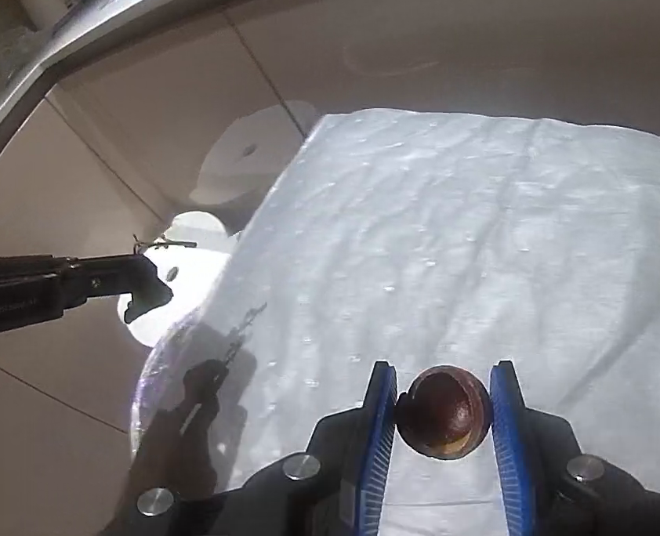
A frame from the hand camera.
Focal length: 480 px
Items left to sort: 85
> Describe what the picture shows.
A gripper holds a small round object above a crinkled white sheet on a sunlit tiled surface, with another black mechanical part reaching in from the left.
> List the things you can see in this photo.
In view are a gripper with blue pads, a dark reddish-brown round object, a crinkled white sheet, a black arm-like part on the left, a white rounded piece and a tiled surface.
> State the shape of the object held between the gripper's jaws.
It is round.
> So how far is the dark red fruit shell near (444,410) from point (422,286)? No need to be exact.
approx. 16 centimetres
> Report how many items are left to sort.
There are 85 items left to sort.
